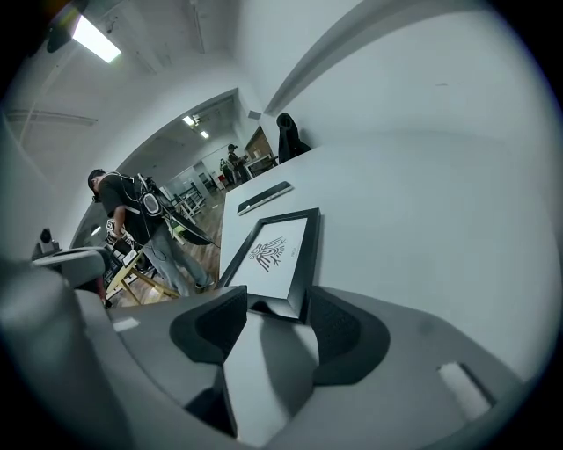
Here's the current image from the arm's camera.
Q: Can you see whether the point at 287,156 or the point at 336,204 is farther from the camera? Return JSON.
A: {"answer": "point at 287,156"}
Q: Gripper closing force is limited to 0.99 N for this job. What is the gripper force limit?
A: 0.99 N
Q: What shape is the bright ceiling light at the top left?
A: Rectangular
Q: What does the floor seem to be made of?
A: The floor seems to be made of wood or wood-look planks.
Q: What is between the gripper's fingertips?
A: A dark-framed picture
